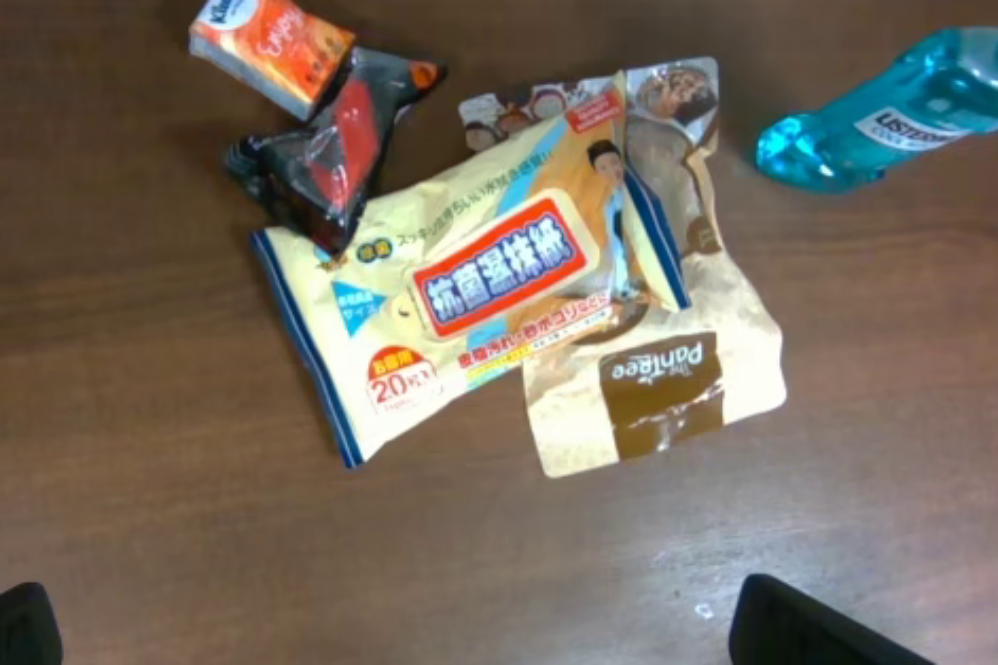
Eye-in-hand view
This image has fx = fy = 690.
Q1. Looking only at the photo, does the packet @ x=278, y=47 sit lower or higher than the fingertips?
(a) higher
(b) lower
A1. (a)

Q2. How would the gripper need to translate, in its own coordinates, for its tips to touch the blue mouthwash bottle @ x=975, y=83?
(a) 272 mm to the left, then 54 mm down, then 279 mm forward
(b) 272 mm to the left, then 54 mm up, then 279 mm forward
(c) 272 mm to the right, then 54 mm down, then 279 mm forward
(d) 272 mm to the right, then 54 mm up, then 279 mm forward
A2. (d)

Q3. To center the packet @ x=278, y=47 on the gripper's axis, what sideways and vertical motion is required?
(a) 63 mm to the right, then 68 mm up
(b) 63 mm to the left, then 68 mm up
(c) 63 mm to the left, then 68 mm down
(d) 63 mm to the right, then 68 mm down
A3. (b)

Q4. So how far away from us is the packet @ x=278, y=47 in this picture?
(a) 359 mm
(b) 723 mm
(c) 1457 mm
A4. (a)

